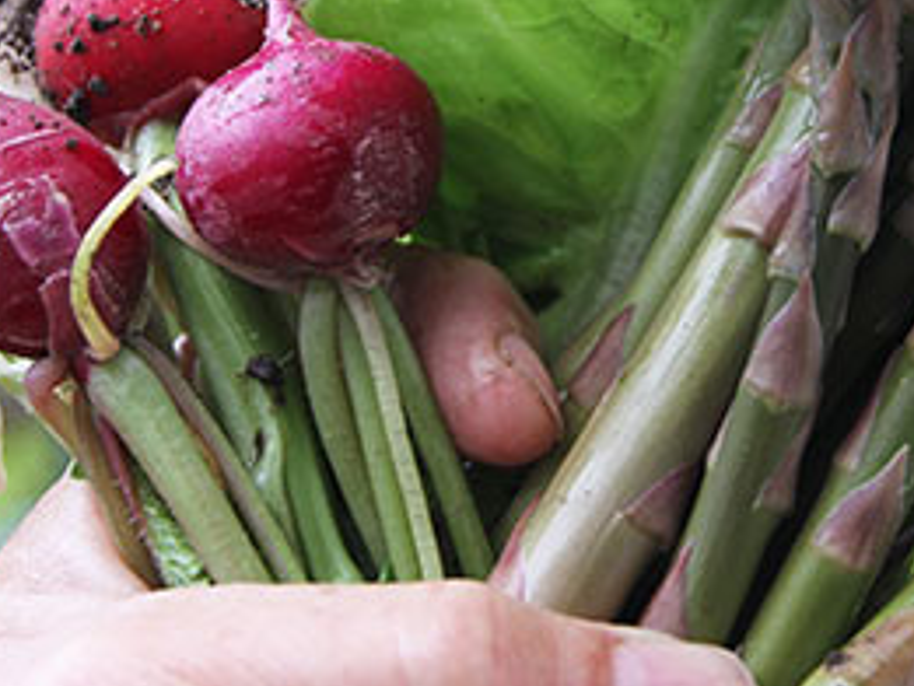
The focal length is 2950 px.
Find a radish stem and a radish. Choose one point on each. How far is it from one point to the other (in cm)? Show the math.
Radish stem: at (435, 449), depth ≈ 33.7 cm
Radish: at (299, 92), depth ≈ 32.4 cm
Offset across the image ≈ 4.4 cm
Depth offset = 33.7 − 32.4 = 1.3 cm
Straight-line distance = √(offset across the image² + depth offset²) = √(4.4² + 1.3²) = 4.6 cm
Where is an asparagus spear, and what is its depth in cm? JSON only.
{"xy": [782, 40], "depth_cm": 34.4}
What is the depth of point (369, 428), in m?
0.33
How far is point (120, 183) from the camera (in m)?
0.34
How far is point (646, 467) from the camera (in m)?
0.33
